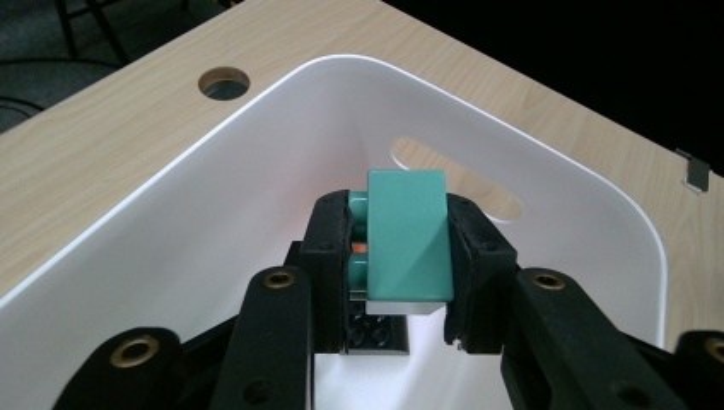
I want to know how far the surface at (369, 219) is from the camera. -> approx. 97 mm
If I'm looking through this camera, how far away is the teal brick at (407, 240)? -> approx. 94 mm
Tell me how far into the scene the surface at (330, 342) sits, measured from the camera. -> approx. 79 mm
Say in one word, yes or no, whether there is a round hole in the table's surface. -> Yes
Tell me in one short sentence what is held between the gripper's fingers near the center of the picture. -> It is a teal toy building brick.
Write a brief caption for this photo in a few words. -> Robot gripper holding a brick over a white bin
